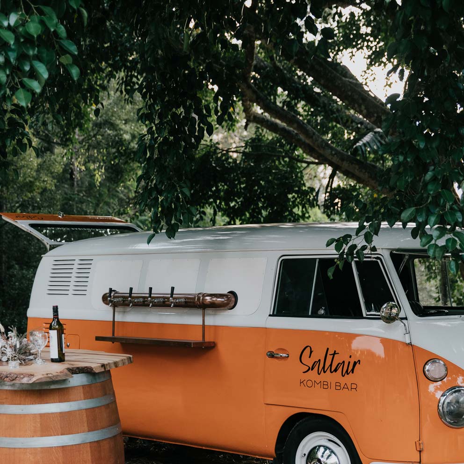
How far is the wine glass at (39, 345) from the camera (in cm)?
484.0
